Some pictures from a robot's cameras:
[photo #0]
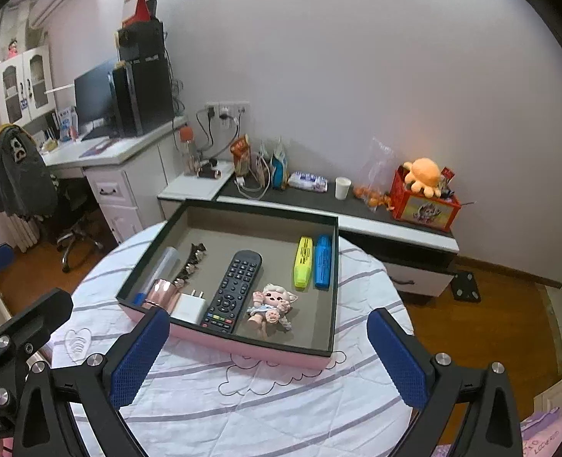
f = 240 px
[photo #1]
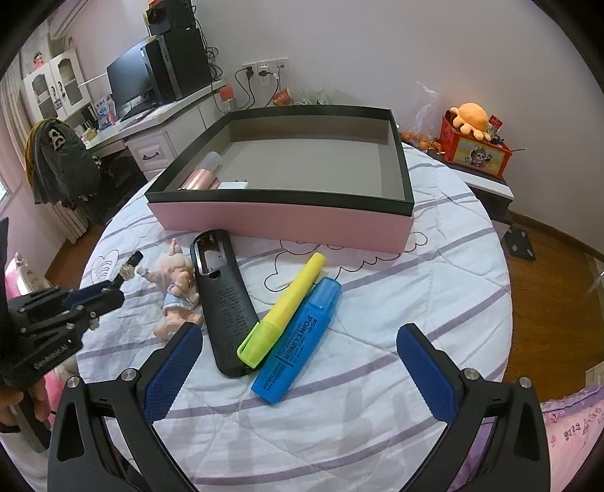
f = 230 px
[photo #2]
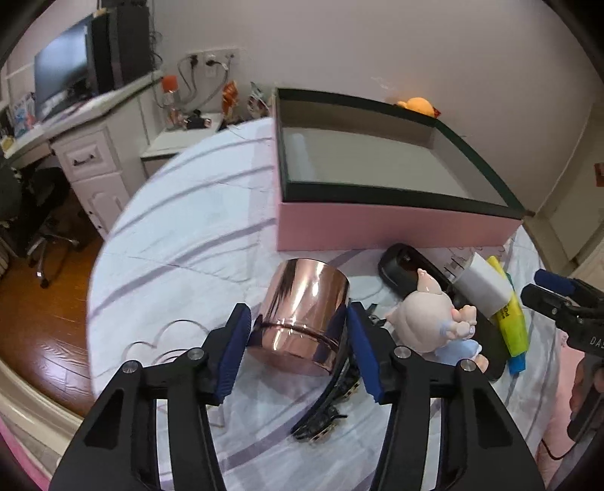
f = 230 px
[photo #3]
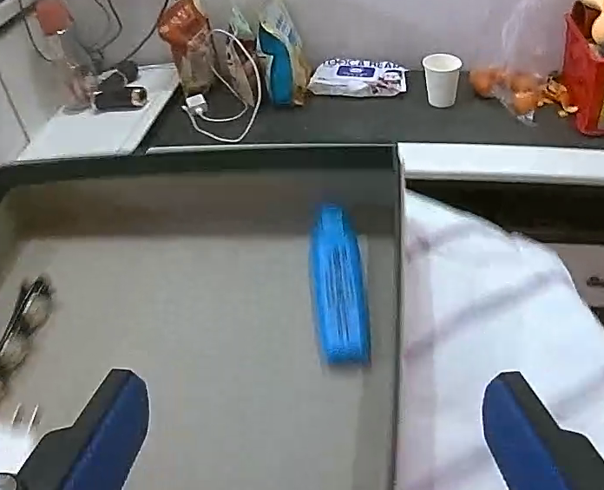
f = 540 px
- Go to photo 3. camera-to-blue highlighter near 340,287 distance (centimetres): 27.8
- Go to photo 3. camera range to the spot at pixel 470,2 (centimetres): 95.1
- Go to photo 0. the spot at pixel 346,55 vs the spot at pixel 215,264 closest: spot at pixel 215,264
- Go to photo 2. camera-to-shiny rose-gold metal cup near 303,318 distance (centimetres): 10.0
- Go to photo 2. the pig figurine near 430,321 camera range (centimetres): 10.7
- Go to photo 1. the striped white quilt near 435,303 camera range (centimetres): 16.6
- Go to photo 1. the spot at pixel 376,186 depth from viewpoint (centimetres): 25.5
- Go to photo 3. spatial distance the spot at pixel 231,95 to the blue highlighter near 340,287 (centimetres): 90.2
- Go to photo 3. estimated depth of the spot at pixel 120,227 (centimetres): 35.1
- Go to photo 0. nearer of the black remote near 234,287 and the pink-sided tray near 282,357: pink-sided tray
